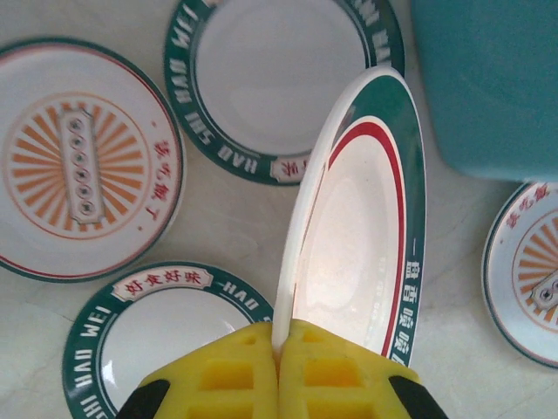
How far is point (345, 227) located from point (15, 184)? (Unit: millimetres)
Answer:
260
From the camera's viewpoint, is point (15, 184) closer in than point (345, 227)? Answer yes or no.
Answer:
no
Depth estimate for point (133, 50), please. (Unit: millimetres)
Answer:
265
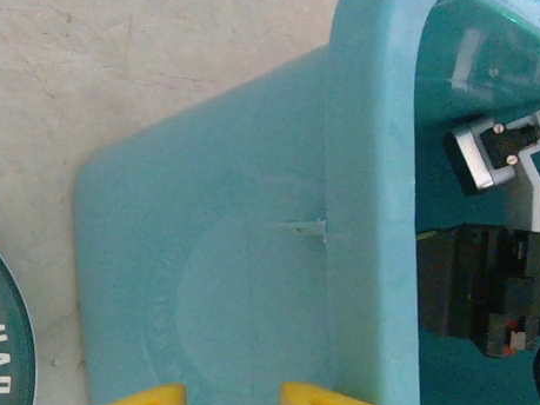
How far is point (161, 343) located from point (532, 287)? (Unit: millimetres)
Answer:
181
From the camera's viewpoint, is point (31, 370) closer in than point (271, 319)? Answer yes or no.
Answer:
no
Depth estimate for point (532, 287), please. (Unit: millimetres)
Answer:
234
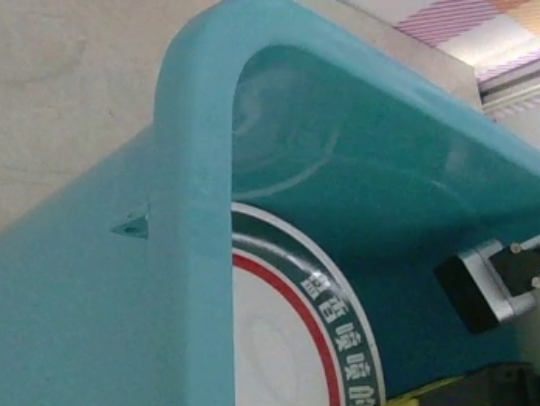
How far is point (328, 67) located from point (172, 225)? (Unit: millimetres)
Answer:
79
From the camera's viewpoint, is point (282, 281) closer in than point (172, 225)? Answer yes or no.
Answer:
no
Depth estimate for point (463, 228), please. (Unit: millimetres)
Answer:
353
